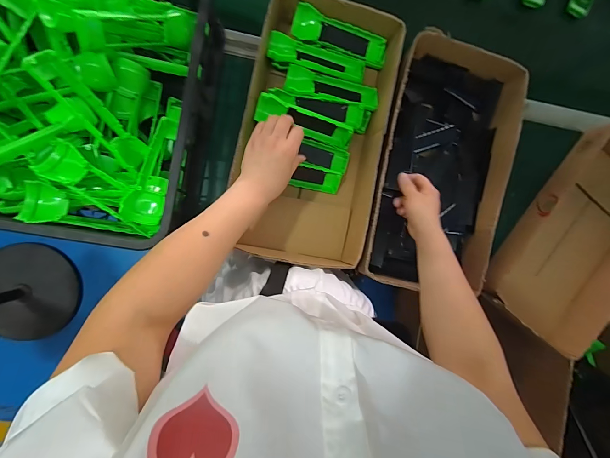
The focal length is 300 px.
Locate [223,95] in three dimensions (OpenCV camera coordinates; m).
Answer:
(-0.145, -0.235, 0.537)

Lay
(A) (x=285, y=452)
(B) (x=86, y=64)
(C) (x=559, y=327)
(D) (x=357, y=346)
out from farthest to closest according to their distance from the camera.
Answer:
(C) (x=559, y=327), (B) (x=86, y=64), (D) (x=357, y=346), (A) (x=285, y=452)

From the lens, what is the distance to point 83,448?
0.17 m

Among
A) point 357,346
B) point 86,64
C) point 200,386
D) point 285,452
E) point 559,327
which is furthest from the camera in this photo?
point 559,327

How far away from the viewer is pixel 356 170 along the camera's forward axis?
1.867 feet

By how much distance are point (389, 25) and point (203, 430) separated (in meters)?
0.60

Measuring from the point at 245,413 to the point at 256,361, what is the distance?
34mm

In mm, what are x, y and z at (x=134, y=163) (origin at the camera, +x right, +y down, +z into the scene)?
(-261, -99, 463)

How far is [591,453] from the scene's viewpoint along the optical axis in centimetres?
61.6

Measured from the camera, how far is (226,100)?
1.770 ft

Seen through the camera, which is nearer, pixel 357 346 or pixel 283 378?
pixel 283 378

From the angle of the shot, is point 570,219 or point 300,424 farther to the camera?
point 570,219

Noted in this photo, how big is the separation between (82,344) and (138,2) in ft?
1.56

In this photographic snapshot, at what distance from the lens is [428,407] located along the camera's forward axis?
221 millimetres

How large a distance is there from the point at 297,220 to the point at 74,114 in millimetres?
351

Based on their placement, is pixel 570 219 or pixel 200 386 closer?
pixel 200 386

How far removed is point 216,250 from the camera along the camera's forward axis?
354 millimetres

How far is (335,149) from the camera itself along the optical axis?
1.795 ft

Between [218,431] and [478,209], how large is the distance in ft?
1.84

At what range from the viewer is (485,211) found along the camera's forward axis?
0.55 meters

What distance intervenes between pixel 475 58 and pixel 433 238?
1.144 feet

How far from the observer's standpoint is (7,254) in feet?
3.84

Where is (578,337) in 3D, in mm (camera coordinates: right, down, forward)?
(521, 207, 579)
